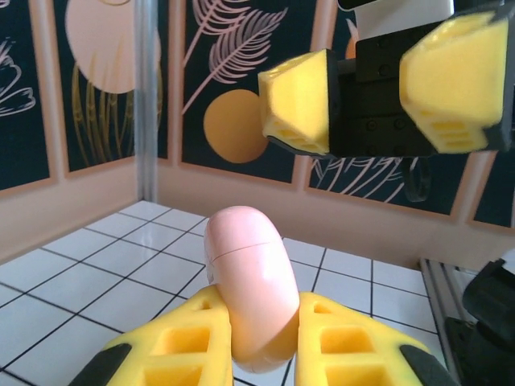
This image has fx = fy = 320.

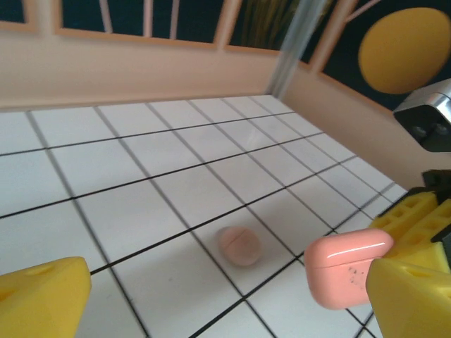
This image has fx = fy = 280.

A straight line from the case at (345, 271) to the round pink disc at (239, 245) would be 17.3 cm long.
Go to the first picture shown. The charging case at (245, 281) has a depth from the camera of 7.7 cm.
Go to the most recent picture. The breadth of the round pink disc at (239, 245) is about 5.0 cm.
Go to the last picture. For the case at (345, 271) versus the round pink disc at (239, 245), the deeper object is the round pink disc.
